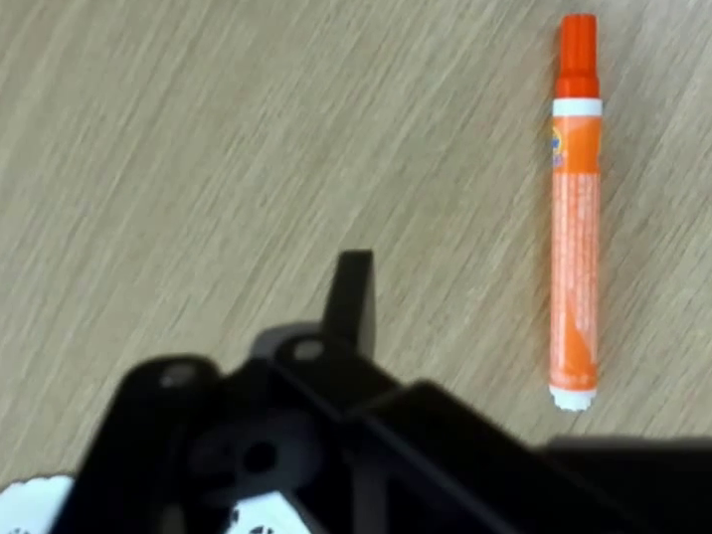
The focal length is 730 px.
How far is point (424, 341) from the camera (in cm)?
25.9
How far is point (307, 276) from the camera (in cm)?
26.2
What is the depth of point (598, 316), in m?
0.254
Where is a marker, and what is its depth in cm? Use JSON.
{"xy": [574, 232], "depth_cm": 23.8}
